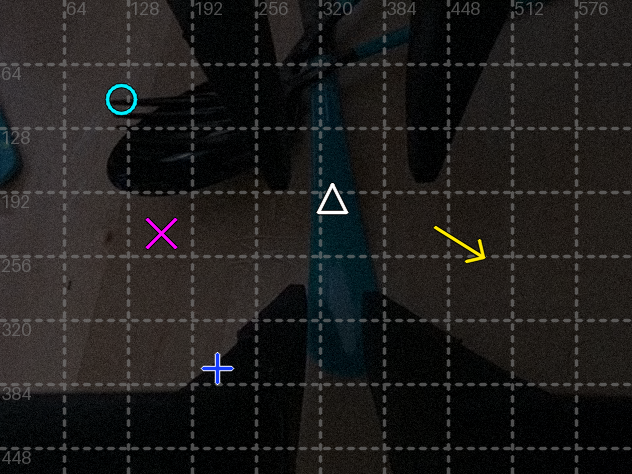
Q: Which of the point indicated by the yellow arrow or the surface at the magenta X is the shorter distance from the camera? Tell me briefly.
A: The point indicated by the yellow arrow is closer to the camera.
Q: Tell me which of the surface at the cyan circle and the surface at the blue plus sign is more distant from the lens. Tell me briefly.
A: The surface at the cyan circle is deeper.
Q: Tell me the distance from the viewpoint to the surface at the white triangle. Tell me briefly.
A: The camera is 122 mm from the surface at the white triangle.
